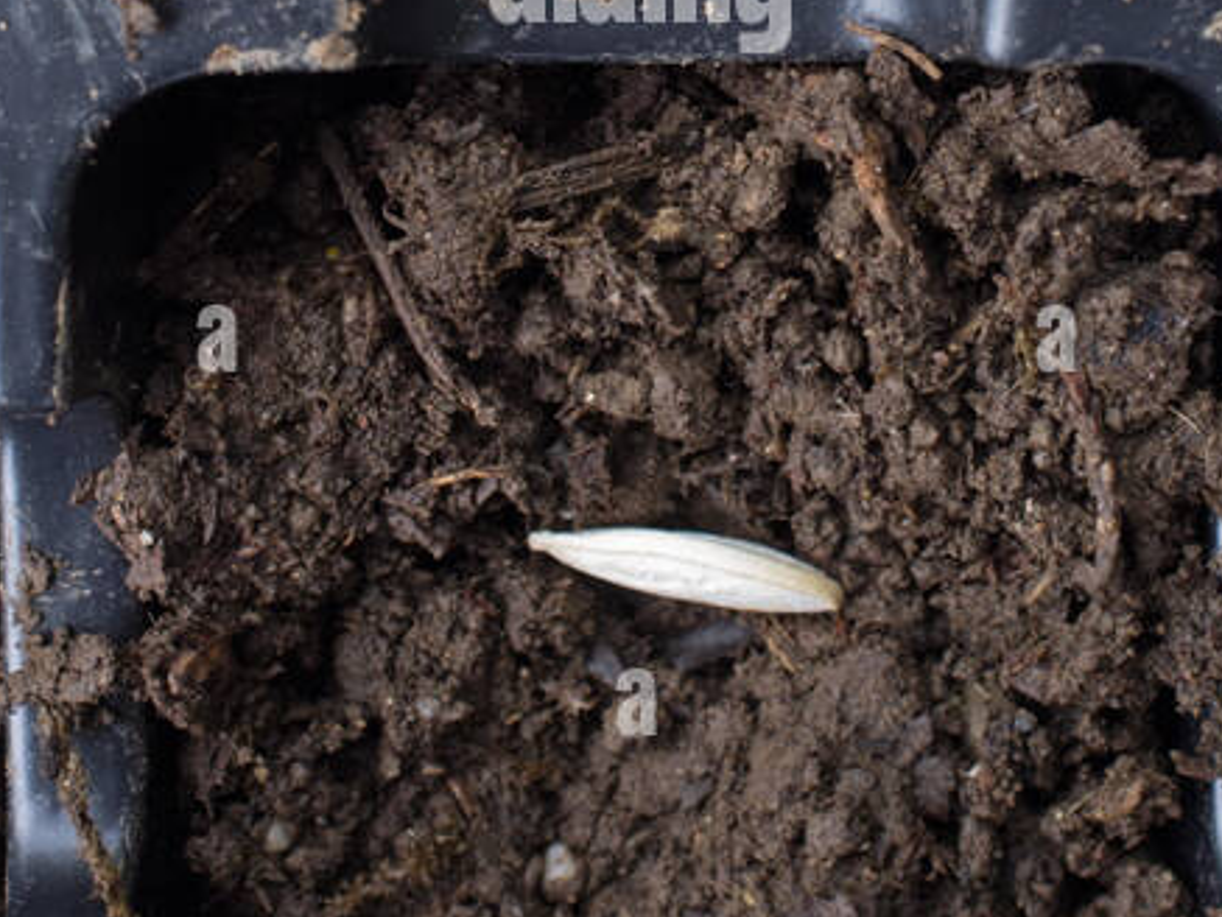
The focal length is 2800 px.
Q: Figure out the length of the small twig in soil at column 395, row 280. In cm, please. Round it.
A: Approximately 1 cm.
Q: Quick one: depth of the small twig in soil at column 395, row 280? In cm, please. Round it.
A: Approximately 9 cm.
